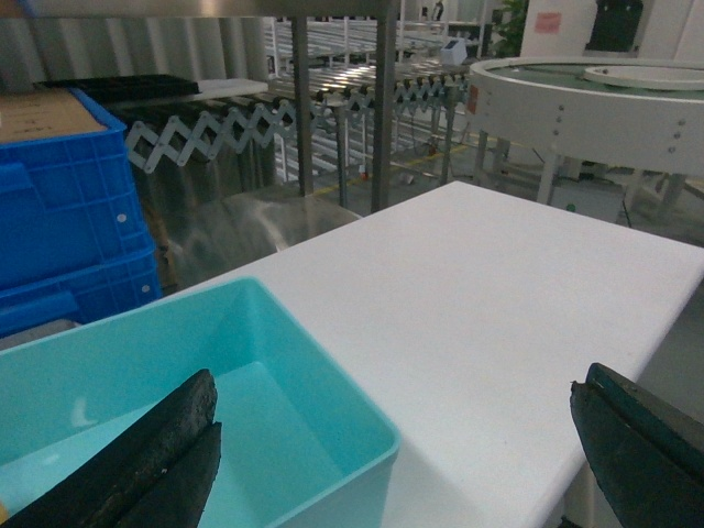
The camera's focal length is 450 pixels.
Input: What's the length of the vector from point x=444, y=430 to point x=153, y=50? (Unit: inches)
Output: 78.6
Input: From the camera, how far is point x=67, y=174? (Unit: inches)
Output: 20.0
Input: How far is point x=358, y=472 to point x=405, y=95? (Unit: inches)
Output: 84.5
